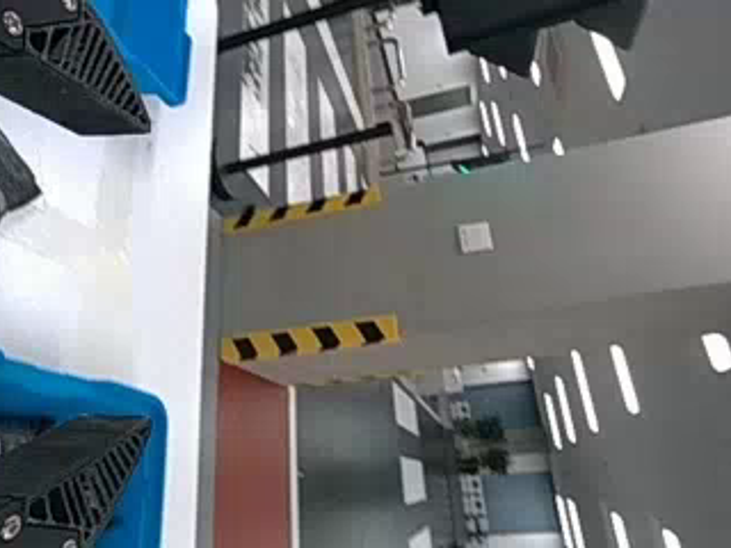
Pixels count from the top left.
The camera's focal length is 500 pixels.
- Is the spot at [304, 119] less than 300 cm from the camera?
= No.
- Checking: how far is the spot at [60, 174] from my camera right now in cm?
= 43
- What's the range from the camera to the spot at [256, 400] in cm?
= 269
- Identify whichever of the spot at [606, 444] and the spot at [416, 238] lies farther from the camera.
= spot at [606, 444]
